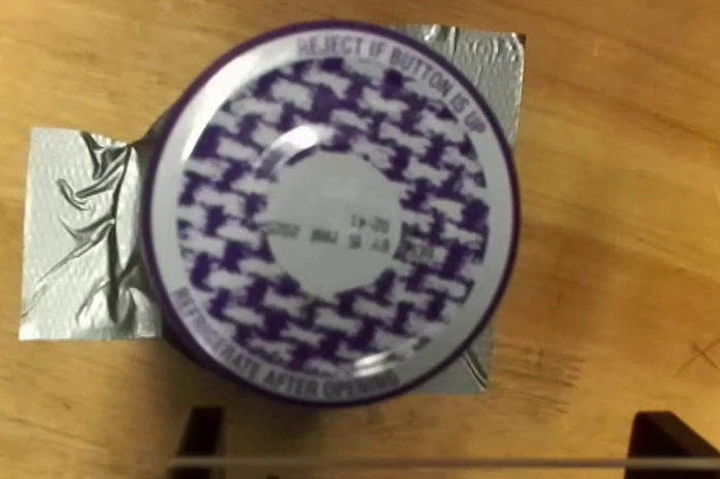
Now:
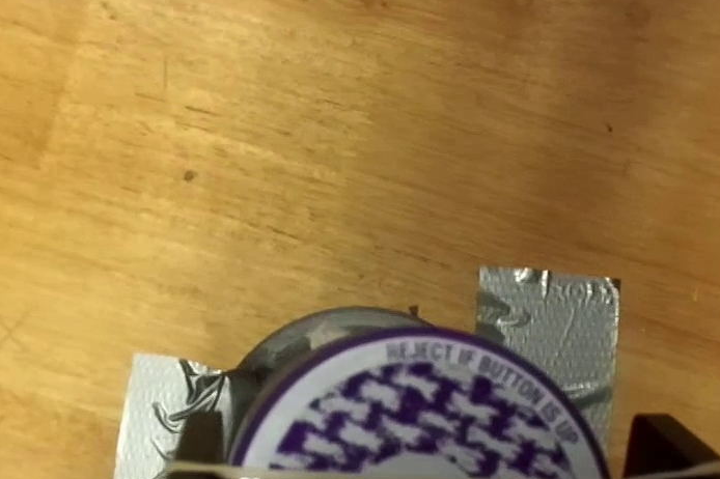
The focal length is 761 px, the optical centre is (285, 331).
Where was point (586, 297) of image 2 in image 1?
[492, 54]
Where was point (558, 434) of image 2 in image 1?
[466, 125]
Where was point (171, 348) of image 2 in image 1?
[72, 121]
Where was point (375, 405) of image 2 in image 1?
[287, 105]
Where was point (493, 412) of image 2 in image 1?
[404, 106]
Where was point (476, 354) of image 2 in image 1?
[387, 46]
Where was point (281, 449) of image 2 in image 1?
[195, 155]
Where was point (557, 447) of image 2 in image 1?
[465, 138]
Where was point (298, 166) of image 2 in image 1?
out of view
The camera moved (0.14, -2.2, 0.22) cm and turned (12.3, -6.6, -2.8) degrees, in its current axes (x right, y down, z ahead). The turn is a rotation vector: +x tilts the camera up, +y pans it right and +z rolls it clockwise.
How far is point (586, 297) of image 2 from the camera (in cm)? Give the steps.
Match in image 1: (492, 54)
Lens distortion: small
Without the rotation = (492, 54) rotated by (-12.3, 6.6, 2.8) degrees = (586, 233)
Parallax in y = 233 - 297 = -64 px
Pixels from centre = 233 - 331 = -98 px
Depth = (focal length × move down - pixels from centre × move ahead) / parallax = (761 × (-2.2) - (-98) × 0.22) / (-64) = (-1674.2 - (-21.56)) / (-64) = -1652.64 / (-64) = 25.8 cm
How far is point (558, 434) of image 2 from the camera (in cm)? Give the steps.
Match in image 1: (466, 125)
Lens distortion: small
Without the rotation = (466, 125) rotated by (-12.3, 6.6, 2.8) degrees = (560, 300)
Parallax in y = 300 - 434 = -134 px
Pixels from centre = 300 - 331 = -31 px
Depth = (focal length × move down - pixels from centre × move ahead) / parallax = (761 × (-2.2) - (-31) × 0.22) / (-134) = (-1674.2 - (-6.82)) / (-134) = -1667.38 / (-134) = 12.4 cm
